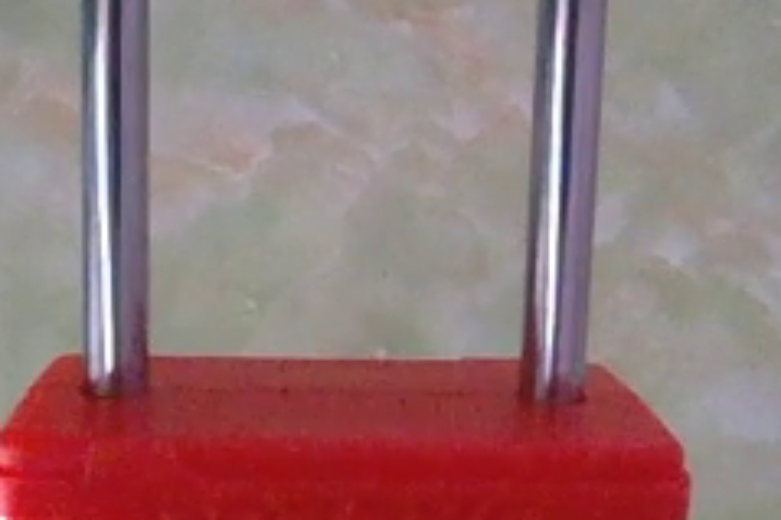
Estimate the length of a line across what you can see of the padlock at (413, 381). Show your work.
True span ≈ 3.7 cm
Endpoints: (37, 381), (619, 381)
Span in the image = 619 - 37 = 582 px
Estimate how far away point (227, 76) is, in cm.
23.6
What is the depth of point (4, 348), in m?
0.24
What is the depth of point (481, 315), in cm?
21.1
